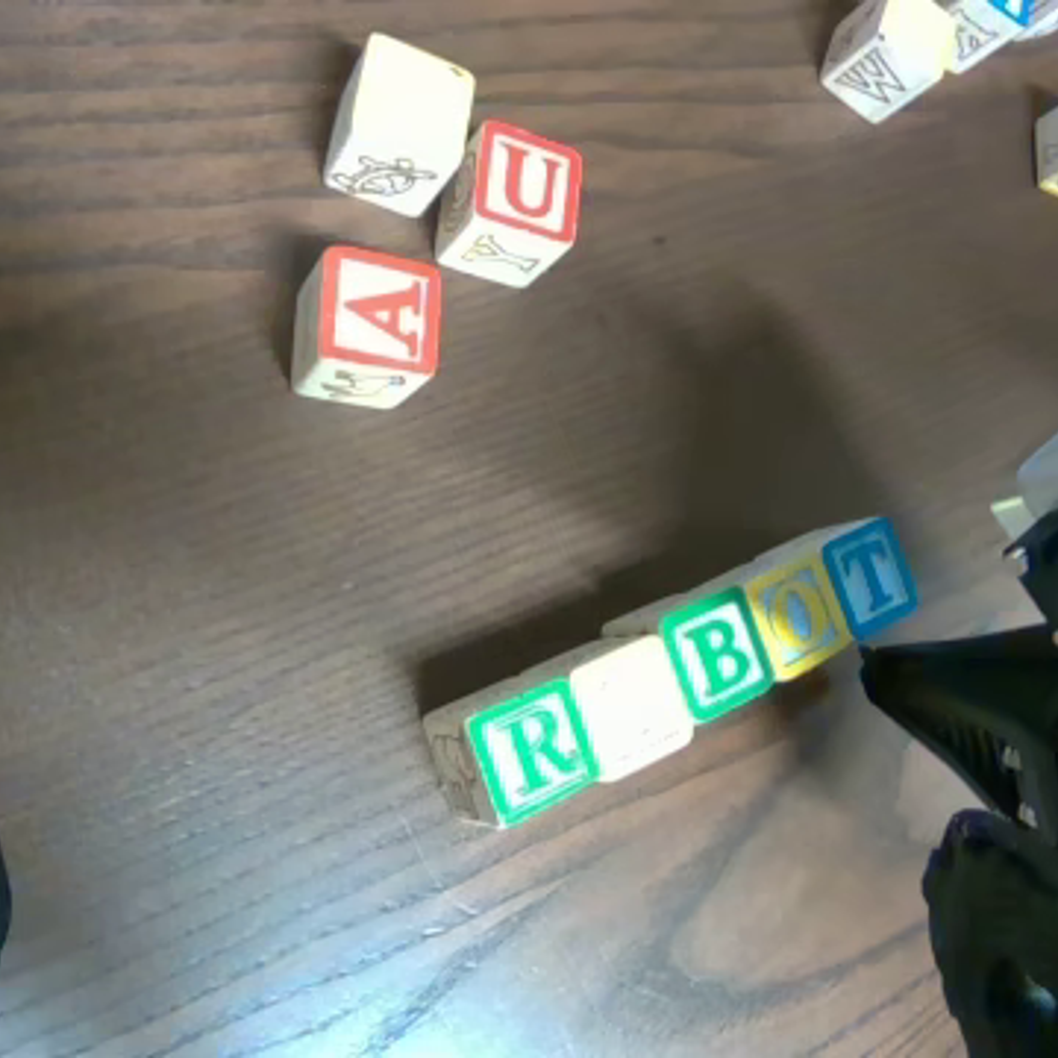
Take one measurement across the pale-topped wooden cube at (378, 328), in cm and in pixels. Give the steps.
Physical size: about 3.5 cm
Edge pixels: (298, 321), (439, 335)
Apparent size = sqrt((439 - 298)^2 + (335 - 321)^2) = 142 px
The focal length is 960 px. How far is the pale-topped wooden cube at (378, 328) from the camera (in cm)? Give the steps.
Depth = focal length * physical size / apparent size = 960 * 3.5 / 142 = 23.7 cm
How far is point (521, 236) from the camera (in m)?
0.256
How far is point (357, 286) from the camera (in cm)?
23.2
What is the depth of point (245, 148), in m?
0.260
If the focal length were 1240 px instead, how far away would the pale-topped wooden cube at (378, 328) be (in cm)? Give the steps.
Depth = focal length * physical size / apparent size = 1240 * 3.5 / 142 = 30.6 cm
